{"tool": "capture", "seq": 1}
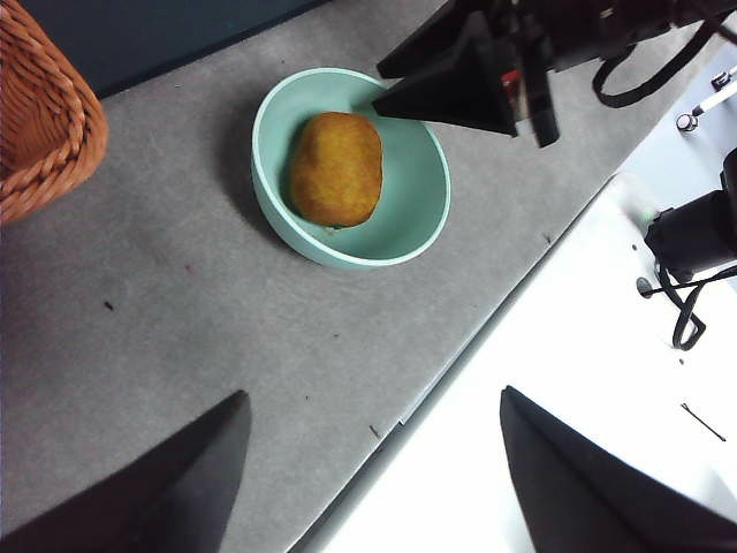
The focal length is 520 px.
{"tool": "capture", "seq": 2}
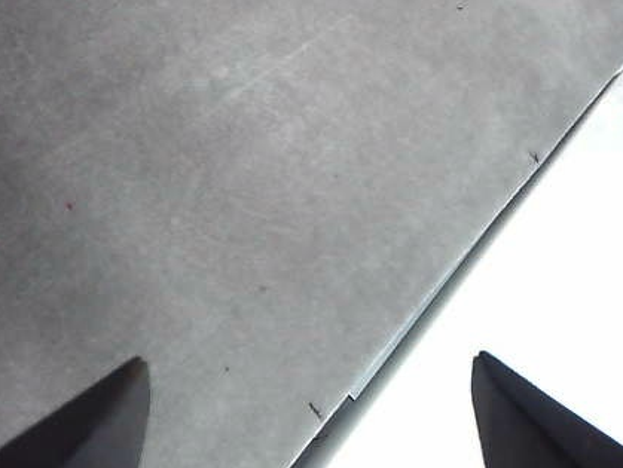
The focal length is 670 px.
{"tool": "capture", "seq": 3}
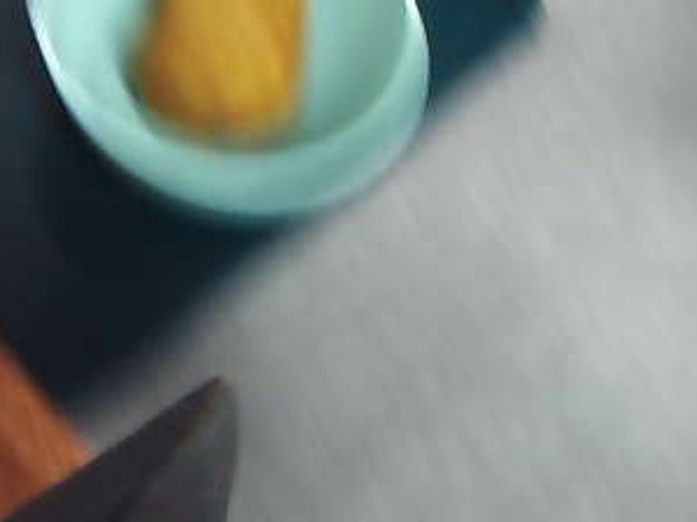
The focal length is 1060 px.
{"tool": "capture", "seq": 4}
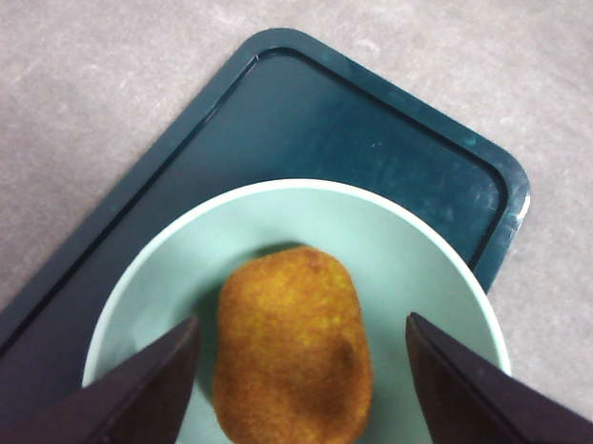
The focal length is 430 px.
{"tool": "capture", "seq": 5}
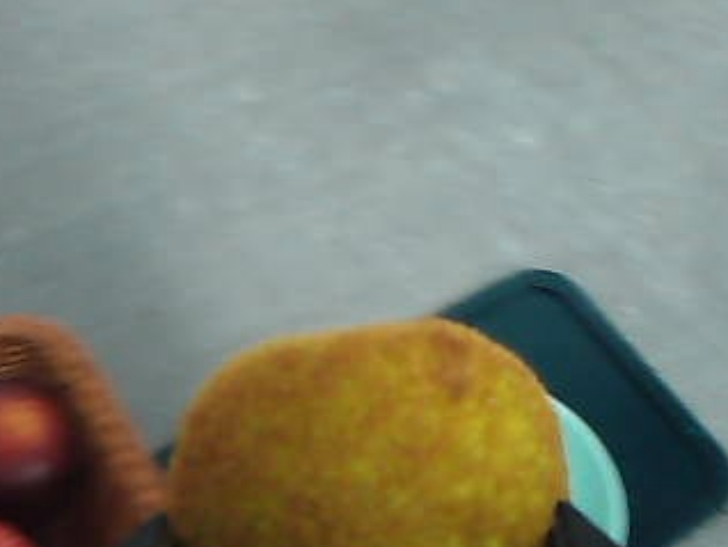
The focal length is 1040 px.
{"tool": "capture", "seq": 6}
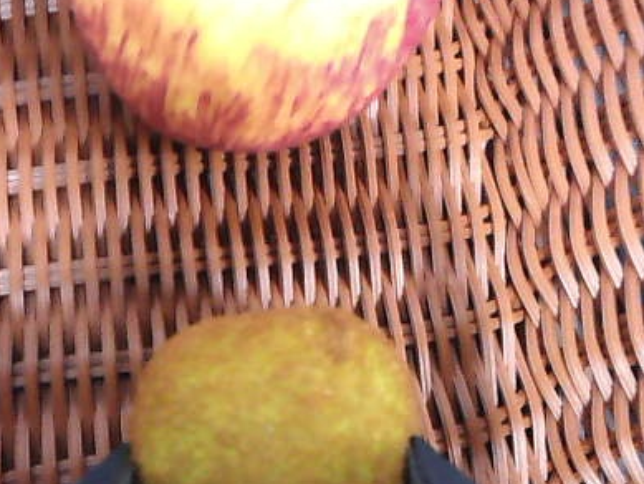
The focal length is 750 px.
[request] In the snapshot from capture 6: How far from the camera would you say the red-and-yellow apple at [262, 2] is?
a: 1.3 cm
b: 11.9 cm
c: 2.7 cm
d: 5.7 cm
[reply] b
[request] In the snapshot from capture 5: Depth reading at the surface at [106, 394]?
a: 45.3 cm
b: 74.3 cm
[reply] a
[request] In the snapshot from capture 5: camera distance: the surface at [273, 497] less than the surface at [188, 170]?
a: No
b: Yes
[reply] b
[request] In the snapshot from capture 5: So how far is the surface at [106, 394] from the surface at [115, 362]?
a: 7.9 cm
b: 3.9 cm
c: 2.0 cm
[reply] a
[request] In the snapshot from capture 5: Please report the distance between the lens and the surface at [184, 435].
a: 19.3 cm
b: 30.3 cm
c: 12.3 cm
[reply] c
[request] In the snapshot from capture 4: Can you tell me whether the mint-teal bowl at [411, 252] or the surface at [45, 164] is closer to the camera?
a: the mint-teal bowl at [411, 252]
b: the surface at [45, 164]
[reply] a
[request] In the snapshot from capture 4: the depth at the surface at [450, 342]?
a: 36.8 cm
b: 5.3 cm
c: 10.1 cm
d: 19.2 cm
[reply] c
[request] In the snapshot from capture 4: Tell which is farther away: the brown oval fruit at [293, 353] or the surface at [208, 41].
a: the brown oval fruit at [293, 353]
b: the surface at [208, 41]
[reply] b
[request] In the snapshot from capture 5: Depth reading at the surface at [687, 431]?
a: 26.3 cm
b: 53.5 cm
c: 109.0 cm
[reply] b
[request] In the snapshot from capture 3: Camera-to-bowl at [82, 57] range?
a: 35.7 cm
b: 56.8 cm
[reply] a
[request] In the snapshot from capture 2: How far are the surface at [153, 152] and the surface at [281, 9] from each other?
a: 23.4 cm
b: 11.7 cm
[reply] b
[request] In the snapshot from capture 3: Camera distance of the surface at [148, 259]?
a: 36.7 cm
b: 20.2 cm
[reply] a
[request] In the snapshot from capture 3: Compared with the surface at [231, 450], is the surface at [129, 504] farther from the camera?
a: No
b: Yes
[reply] a
